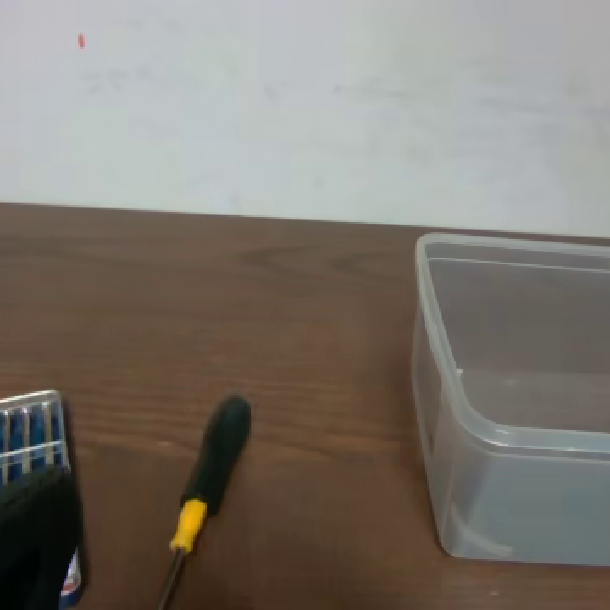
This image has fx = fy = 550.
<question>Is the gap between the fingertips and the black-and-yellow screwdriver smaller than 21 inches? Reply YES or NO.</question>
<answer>YES</answer>
